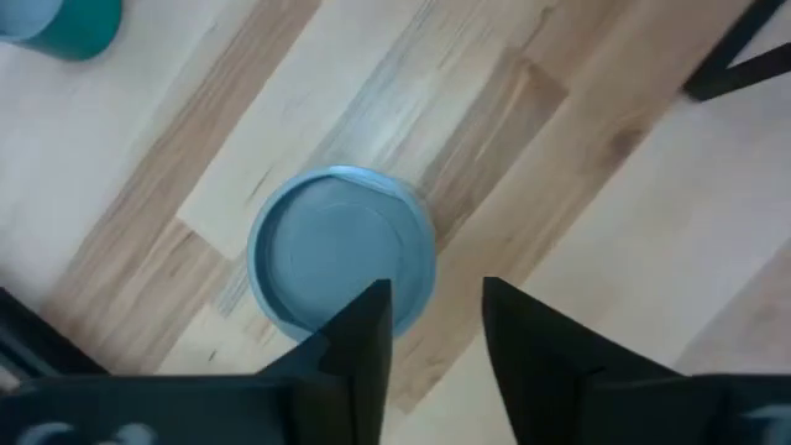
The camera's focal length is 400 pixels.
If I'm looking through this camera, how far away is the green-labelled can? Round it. around 20 cm
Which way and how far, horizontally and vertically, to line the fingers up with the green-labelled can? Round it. 18 cm left and 8 cm up
